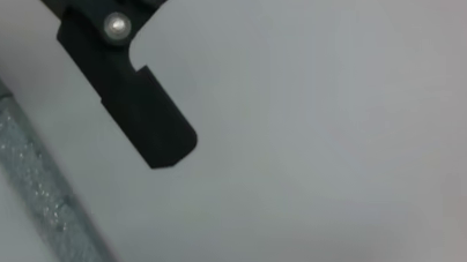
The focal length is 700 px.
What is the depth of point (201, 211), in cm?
21.4
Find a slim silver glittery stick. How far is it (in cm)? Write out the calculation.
Location: (50, 211)
Edge pixels: (15, 190), (55, 165)
Size in pixels = √((55 - 15)² + (190 - 165)²) = 47 px
Physical size ≈ 1.4 cm
Distance from the camera = focal length · physical size / size in pixels = 700 · 1.4 / 47 = 20.9 cm
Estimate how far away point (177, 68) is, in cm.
22.0
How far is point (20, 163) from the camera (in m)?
0.202
